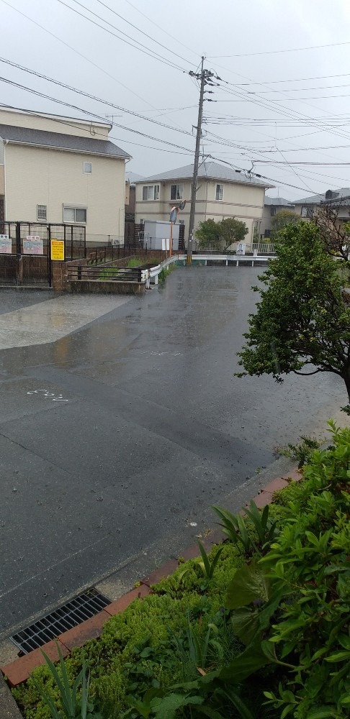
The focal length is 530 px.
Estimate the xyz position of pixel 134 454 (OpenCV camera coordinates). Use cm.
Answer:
(-45, 105, 585)

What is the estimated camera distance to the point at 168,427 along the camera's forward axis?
668cm

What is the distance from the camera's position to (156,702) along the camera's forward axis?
2.15 metres

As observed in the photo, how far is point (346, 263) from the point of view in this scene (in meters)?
4.79

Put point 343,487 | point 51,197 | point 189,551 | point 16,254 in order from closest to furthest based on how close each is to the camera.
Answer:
1. point 343,487
2. point 189,551
3. point 16,254
4. point 51,197

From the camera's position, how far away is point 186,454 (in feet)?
19.5

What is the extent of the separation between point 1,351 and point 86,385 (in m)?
2.92

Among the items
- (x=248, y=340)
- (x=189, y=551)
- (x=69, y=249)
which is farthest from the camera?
(x=69, y=249)

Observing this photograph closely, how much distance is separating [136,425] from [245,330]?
784 cm

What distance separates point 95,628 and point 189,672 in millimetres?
880

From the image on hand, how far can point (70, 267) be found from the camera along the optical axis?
20.4 meters

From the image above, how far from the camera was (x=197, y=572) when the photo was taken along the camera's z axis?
347 centimetres

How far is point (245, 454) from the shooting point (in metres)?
6.04

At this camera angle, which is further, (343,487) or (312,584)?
(343,487)

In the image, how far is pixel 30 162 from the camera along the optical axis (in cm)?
3152

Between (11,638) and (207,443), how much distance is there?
11.3 feet

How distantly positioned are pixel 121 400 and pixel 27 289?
527 inches

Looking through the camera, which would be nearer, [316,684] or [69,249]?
[316,684]

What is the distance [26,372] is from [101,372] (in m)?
1.25

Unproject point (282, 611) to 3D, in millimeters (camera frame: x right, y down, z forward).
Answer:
(464, 1087, 2270)

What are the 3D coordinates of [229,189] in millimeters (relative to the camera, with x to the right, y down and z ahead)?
(4865, -15241, 47156)

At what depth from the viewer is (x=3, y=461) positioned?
18.0 ft

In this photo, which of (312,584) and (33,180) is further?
(33,180)
